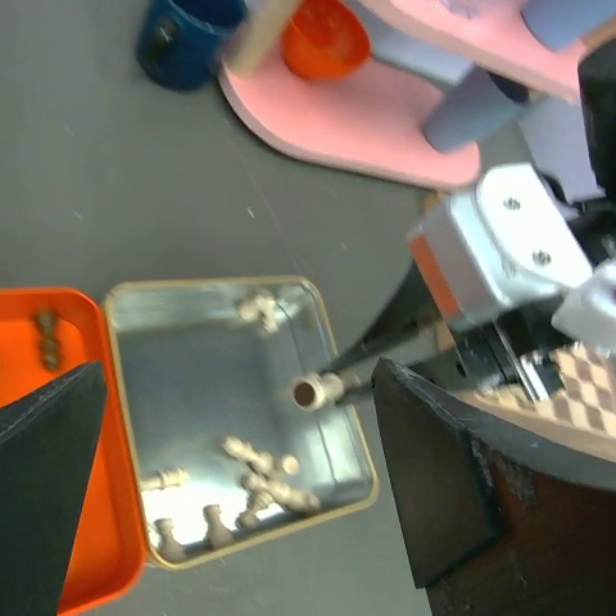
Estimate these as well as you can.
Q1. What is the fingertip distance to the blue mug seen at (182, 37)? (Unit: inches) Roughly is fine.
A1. 16 inches.

